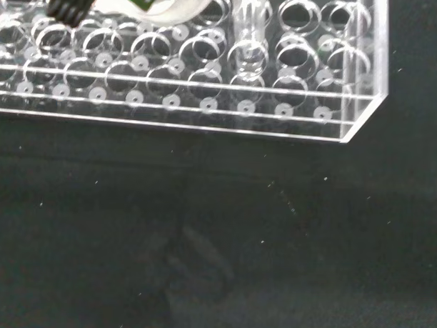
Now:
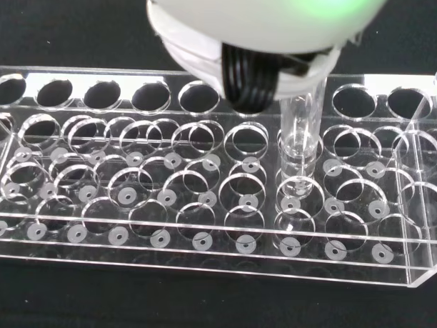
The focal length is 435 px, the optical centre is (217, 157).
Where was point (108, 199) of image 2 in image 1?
[86, 59]
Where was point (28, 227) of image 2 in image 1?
[17, 85]
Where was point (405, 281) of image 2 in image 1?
[338, 136]
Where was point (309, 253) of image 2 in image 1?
[262, 113]
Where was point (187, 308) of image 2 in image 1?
[157, 155]
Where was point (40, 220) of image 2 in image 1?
[26, 79]
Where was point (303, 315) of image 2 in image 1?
[252, 161]
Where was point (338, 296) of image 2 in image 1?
[283, 148]
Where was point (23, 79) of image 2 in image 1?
out of view
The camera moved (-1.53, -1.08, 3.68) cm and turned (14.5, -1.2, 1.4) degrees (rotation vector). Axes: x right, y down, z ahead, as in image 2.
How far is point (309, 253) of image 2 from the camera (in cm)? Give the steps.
Same point in image 1: (262, 113)
Lens distortion: small
With the camera's turn undone = (262, 113) rotated by (-14.5, 1.2, -1.4) degrees = (272, 223)
Parallax in x = 272 − 309 = -37 px
Pixels from centre = 272 − 217 = 55 px
Depth = (focal length × move right − pixels from centre × move ahead) / parallax = (435 × (-1.53) − 55 × 3.68) / (-37) = (-665.55 − 202.4) / (-37) = -867.95 / (-37) = 23.5 cm
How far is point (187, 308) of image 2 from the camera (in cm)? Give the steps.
Same point in image 1: (157, 155)
Lens distortion: small
With the camera's turn undone = (157, 155) rotated by (-14.5, 1.2, -1.4) degrees = (166, 269)
Parallax in y = 269 − 308 = -39 px
Pixels from centre = 269 − 157 = 112 px
Depth = (focal length × move down − pixels from centre × move ahead) / parallax = (435 × (-1.08) − 112 × 3.68) / (-39) = (-469.8 − 412.16) / (-39) = -881.96 / (-39) = 22.6 cm
